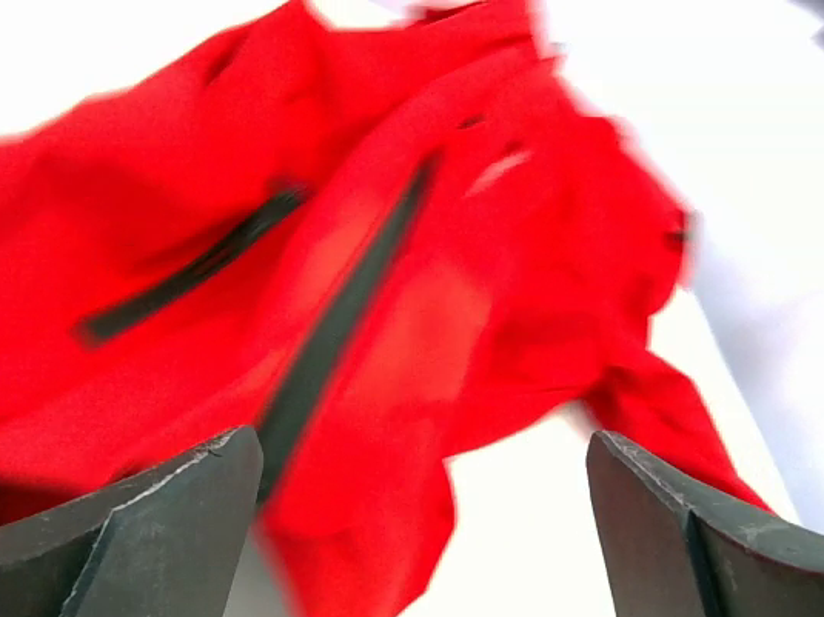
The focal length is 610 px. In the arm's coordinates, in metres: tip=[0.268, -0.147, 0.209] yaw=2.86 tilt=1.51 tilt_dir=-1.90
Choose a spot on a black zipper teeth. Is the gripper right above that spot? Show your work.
Black zipper teeth: pixel (123, 316)
Going straight down, the gripper lands at: (177, 602)
Offset right in the picture ≈ -0.065 m
Offset up in the picture ≈ 0.118 m
Picture right, in the arm's axes = (cos(yaw), sin(yaw)) = (cos(2.86), sin(2.86)) = (-0.961, 0.278)
Picture up, in the arm's axes = (-sin(yaw), cos(yaw)) = (-0.278, -0.961)
Move = offset right · picture right + offset up · picture up = -0.065 · (-0.961, 0.278) + 0.118 · (-0.278, -0.961) = (0.030, -0.131) m
Target = tip + move = (0.268, -0.147) + (0.030, -0.131) = (0.298, -0.278) m
Length of the move = √(0.030² + (-0.131)²) = 0.134 m
Lined up (within 0.02 m)? 0.134 ≥ 0.02, so no
